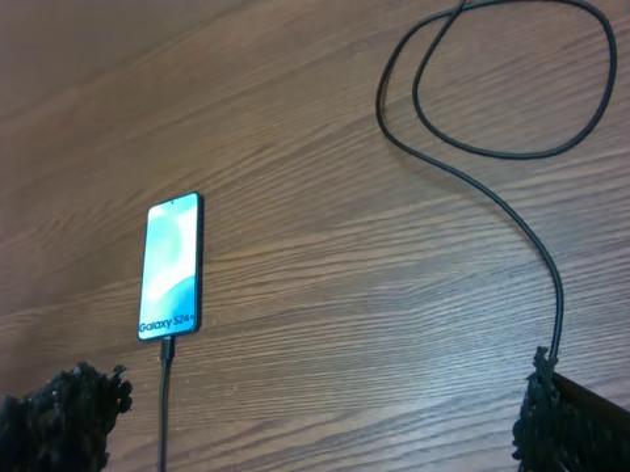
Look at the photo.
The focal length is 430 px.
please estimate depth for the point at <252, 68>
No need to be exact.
The z-distance from the camera to the point at <252, 68> is 53 cm.
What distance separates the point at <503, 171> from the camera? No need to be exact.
The range from the camera to the point at <503, 171> is 36 cm.
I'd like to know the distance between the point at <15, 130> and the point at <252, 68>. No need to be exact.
The straight-line distance between the point at <15, 130> and the point at <252, 68> is 47 cm.
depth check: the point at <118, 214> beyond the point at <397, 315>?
Yes
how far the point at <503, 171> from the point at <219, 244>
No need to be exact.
The estimated distance from the point at <219, 244> to the point at <503, 171> is 28 cm.
